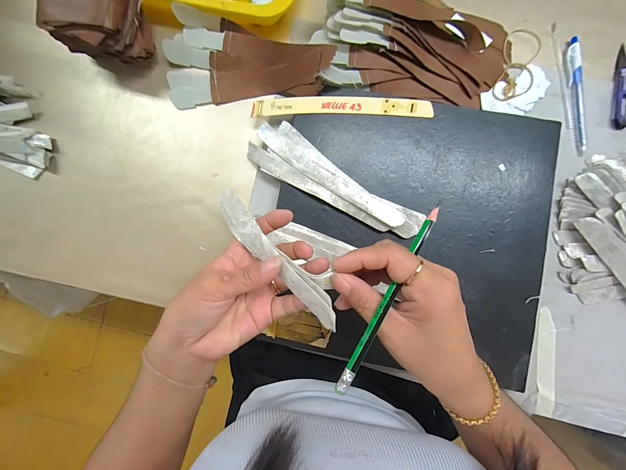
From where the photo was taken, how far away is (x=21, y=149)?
357 millimetres

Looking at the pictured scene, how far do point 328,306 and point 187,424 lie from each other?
18.3 cm

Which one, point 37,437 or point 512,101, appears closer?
point 512,101

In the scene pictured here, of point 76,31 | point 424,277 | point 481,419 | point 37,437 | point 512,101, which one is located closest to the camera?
point 424,277

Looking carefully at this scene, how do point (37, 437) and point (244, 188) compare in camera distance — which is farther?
point (37, 437)

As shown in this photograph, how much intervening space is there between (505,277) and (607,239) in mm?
114

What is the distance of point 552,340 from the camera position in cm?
34.6

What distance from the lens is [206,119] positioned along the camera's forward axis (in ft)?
1.225

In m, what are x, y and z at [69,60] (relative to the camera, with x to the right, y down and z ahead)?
(-0.313, -0.224, 0.379)

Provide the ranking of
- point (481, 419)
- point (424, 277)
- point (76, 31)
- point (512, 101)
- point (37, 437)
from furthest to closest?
point (37, 437)
point (512, 101)
point (76, 31)
point (481, 419)
point (424, 277)

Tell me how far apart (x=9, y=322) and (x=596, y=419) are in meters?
1.619

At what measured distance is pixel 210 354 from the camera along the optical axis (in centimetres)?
23.1

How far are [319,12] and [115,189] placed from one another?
13.23 inches

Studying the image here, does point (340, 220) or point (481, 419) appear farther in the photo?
point (340, 220)

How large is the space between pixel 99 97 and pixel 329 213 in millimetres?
328

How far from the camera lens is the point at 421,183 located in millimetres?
336

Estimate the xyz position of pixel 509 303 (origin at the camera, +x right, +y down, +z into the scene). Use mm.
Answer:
(217, 75, 326)

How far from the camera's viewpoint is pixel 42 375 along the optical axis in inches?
43.99

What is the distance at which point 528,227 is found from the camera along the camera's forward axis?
1.082 ft

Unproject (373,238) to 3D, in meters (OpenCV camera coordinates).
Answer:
(0.068, 0.004, 0.335)

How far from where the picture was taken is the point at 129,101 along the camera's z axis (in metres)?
0.376

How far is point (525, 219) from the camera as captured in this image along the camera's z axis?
33.0 cm
